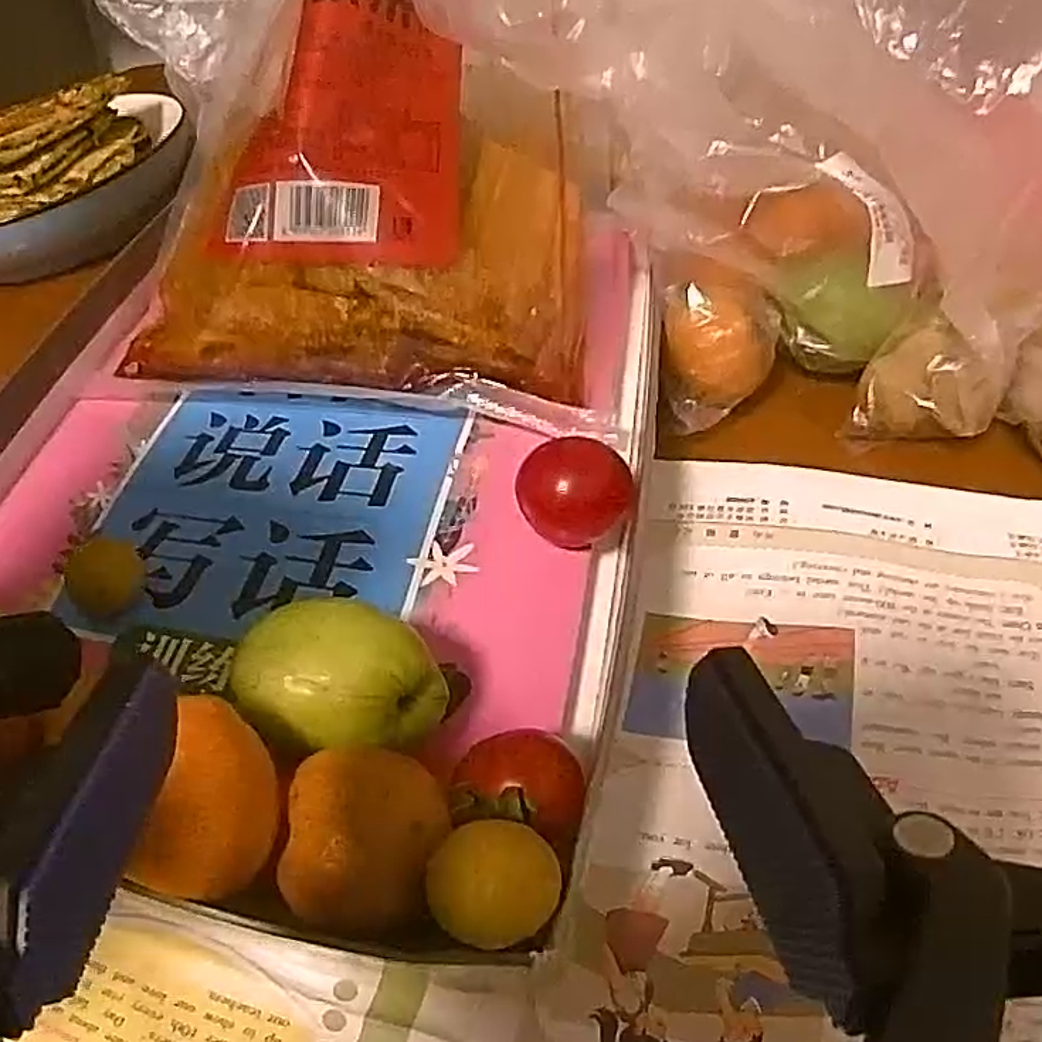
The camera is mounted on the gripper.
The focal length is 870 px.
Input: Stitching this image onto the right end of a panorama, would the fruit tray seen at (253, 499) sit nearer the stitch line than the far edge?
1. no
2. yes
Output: 2. yes
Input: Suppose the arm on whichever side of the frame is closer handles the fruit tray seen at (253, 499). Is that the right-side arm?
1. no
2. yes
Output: 1. no
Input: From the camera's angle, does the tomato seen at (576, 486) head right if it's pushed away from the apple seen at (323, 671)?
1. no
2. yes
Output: 2. yes
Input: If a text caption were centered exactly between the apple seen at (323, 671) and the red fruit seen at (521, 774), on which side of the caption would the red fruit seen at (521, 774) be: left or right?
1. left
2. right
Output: 2. right
